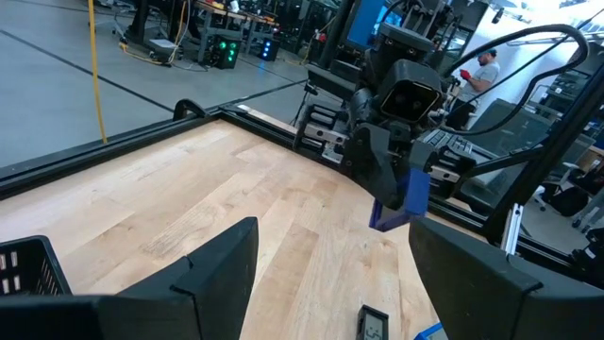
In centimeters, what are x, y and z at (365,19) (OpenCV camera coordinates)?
(20.9, -52.5, 103.9)

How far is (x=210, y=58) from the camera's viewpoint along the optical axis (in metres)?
4.449

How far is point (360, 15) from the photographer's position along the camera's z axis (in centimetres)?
101.5

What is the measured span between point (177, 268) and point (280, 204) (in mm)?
467

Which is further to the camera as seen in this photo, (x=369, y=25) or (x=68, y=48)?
(x=68, y=48)

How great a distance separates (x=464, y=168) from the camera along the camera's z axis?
323 millimetres

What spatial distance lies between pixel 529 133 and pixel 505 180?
231.8cm

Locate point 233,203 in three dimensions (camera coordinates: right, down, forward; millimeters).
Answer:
(-113, 49, 489)

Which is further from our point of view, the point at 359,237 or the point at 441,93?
the point at 359,237

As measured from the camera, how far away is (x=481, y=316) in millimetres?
69

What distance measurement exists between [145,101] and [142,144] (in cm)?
254.6

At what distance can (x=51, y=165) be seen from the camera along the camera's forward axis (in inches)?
15.45

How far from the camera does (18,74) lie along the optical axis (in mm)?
2339

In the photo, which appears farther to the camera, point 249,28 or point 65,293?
point 249,28

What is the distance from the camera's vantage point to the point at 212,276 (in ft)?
0.220

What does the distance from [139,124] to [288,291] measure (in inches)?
94.05

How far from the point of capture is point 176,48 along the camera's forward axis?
3850 millimetres
